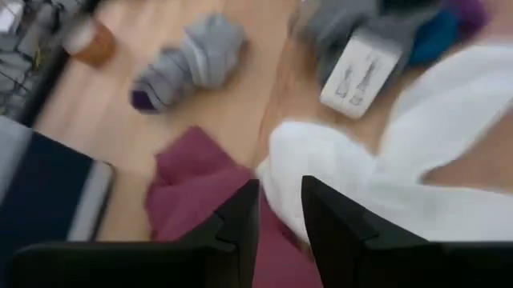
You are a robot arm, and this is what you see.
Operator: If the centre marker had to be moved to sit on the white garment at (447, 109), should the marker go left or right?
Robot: right
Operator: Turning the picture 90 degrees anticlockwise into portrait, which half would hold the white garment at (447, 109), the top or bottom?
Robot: top
